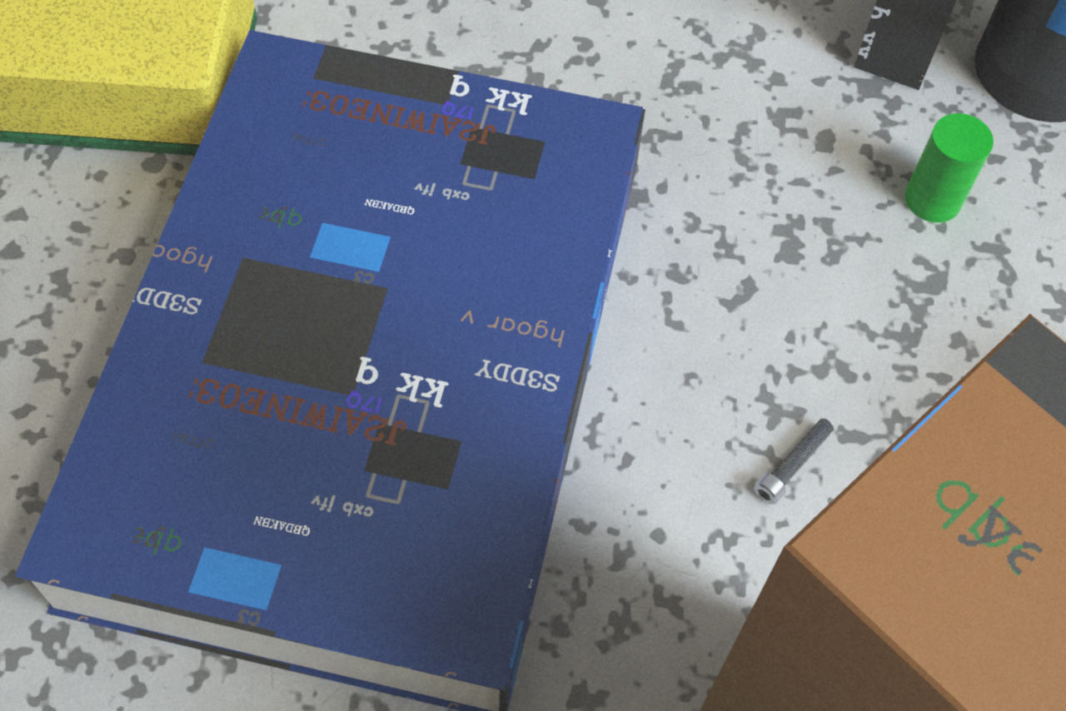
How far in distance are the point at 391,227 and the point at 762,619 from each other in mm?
234

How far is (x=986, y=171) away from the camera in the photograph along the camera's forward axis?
51.5 centimetres

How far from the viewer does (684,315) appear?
481 mm

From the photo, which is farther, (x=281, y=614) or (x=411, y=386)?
(x=411, y=386)

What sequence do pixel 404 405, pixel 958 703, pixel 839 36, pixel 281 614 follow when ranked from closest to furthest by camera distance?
1. pixel 958 703
2. pixel 281 614
3. pixel 404 405
4. pixel 839 36

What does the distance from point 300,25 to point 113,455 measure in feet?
0.671

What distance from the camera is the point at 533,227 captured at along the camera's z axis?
45.7cm

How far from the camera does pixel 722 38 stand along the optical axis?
1.779 feet

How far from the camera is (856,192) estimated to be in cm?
50.8

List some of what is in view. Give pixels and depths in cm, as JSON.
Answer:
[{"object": "book", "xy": [350, 376], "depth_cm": 42.8}]

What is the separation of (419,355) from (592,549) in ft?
0.269

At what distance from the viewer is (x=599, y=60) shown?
0.535m

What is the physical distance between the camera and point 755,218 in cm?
50.2

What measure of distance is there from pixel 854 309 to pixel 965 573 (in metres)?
0.263

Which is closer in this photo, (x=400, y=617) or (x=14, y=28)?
(x=400, y=617)

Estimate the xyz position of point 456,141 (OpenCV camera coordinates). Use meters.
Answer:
(-0.026, -0.072, 0.473)

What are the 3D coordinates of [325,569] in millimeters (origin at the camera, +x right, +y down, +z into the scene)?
(-59, 61, 398)

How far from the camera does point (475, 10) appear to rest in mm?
546
